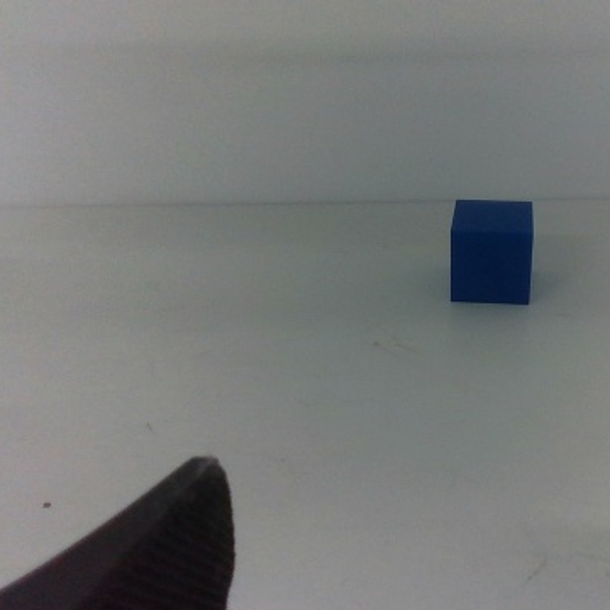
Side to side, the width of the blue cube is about 0.049 m.
